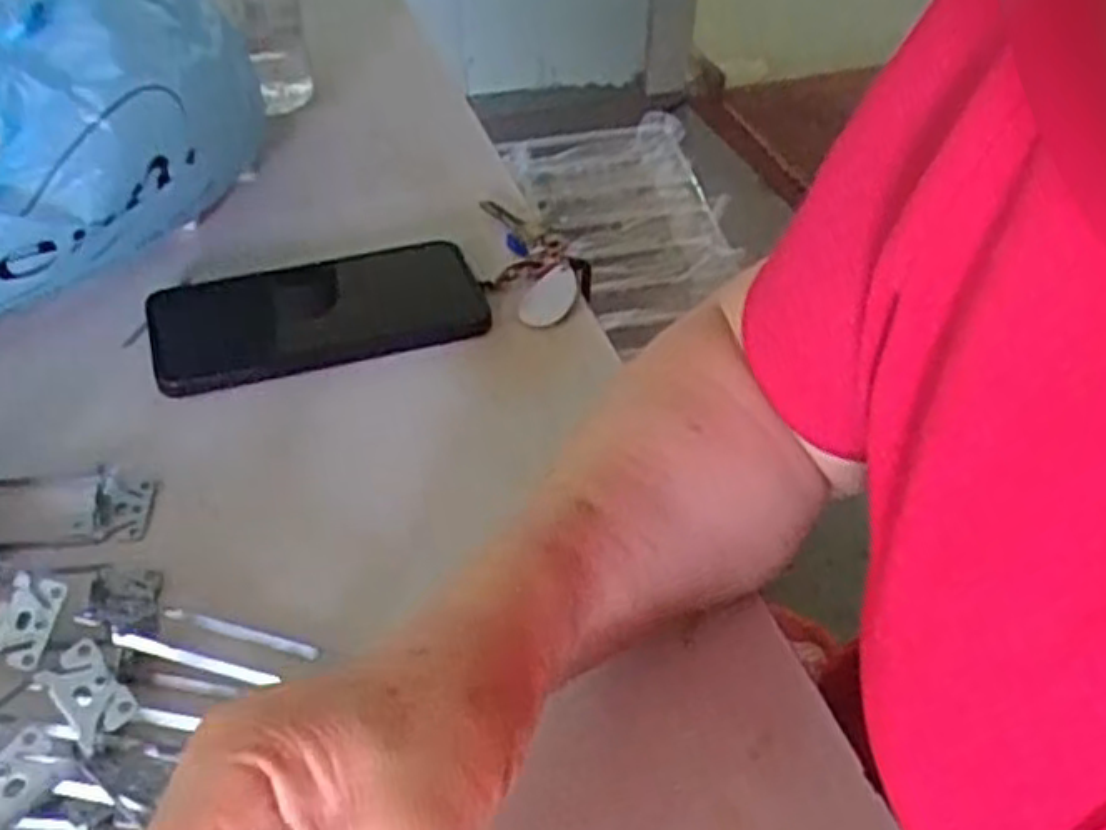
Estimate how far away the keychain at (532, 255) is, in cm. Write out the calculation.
Edges: (479, 205), (590, 299)
True span ~ 8.3 cm
Span in the image = sqrt((590 - 479)**2 + (299 - 205)**2) = 145 px
Focal length ~ 1050 px
Depth = focal length * true span / span in the image = 1050 * 8.3 / 145 = 60.1 cm
